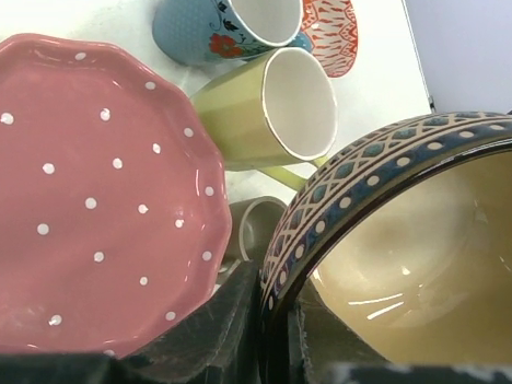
the blue mug located at (231,8) forward distance from tips along the gripper's axis	21.8 cm
the blue mug located at (231,8) horizontal offset from tool tip	3.6 cm to the left
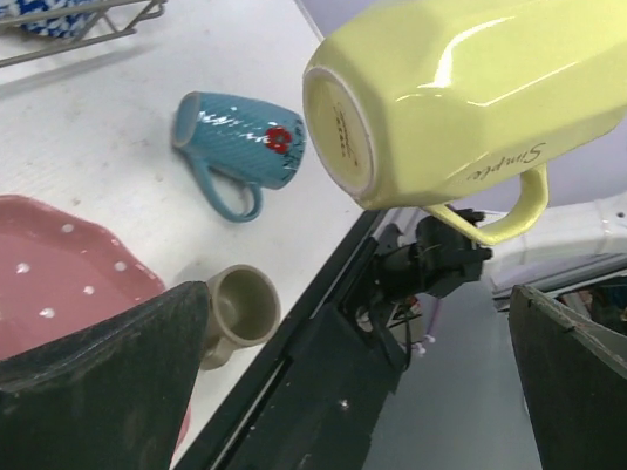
the pink plate located at (7,274) forward distance from tips along the gripper's axis	7.9 cm
the pink plate located at (7,274) horizontal offset from tool tip	20.5 cm to the left
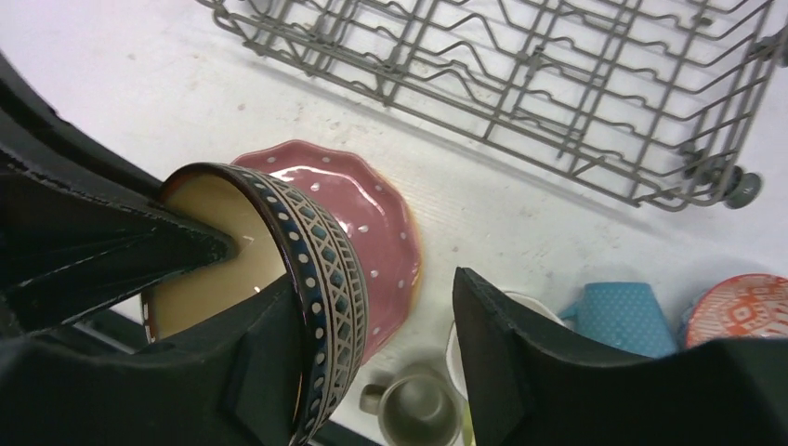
the pink plate located at (334,177) forward distance from tips along the gripper's axis	17.4 cm
the dish rack located at (609,88) horizontal offset from tool tip	21.5 cm to the right
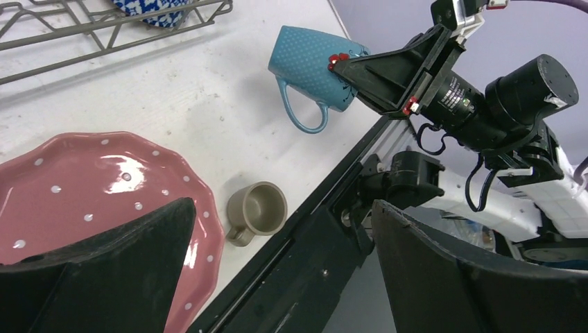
the blue-white bowl located at (168,21) forward distance from tips along the gripper's axis	28.3 cm
the blue mug located at (307,48) horizontal offset from tool tip	1.9 cm to the right
